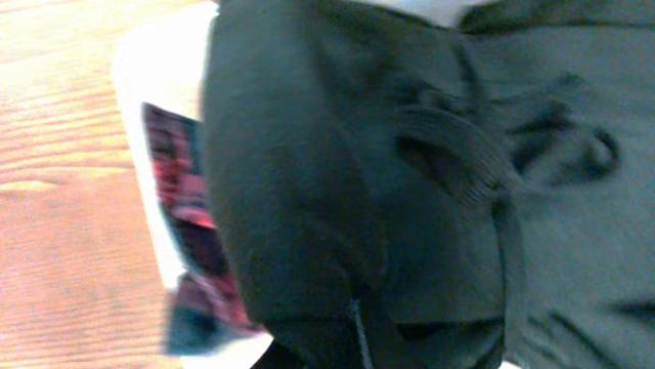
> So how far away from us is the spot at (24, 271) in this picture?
I'd say 0.319 meters.
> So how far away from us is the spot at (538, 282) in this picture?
I'd say 0.216 meters.
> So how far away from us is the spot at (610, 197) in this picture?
I'd say 0.222 meters.
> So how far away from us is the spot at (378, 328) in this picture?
I'd say 0.067 meters.
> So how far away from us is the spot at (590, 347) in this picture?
I'd say 0.213 meters.
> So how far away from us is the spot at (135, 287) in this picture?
I'd say 0.310 meters.
